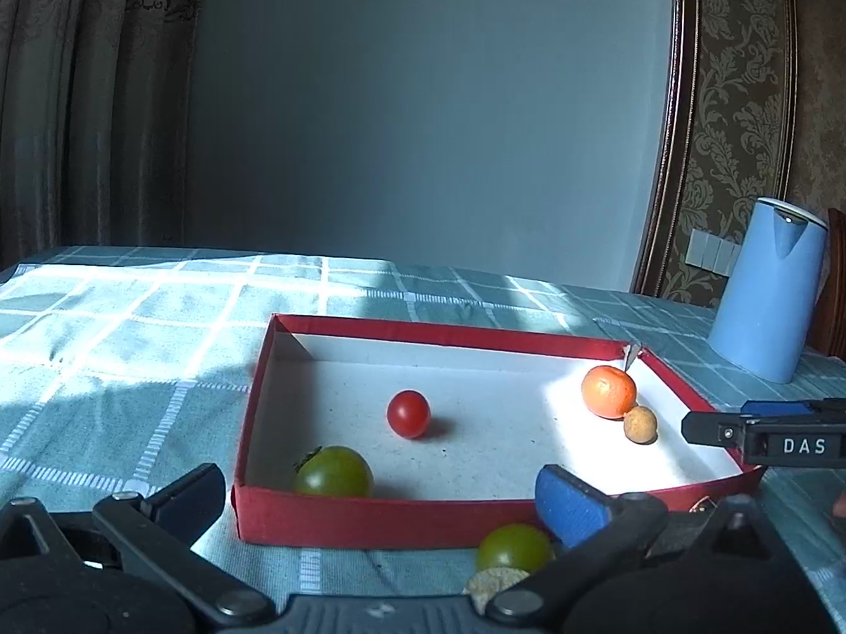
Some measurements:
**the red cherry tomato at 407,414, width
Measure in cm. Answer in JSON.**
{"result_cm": 2.6}

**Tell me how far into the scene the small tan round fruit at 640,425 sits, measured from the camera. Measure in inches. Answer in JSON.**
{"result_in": 11.5}

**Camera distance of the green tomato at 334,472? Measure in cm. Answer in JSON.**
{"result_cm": 19.6}

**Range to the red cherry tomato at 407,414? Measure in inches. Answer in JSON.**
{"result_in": 10.5}

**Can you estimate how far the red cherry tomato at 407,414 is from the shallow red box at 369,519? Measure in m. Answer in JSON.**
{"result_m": 0.093}

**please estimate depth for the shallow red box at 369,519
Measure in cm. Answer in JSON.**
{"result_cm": 18.3}

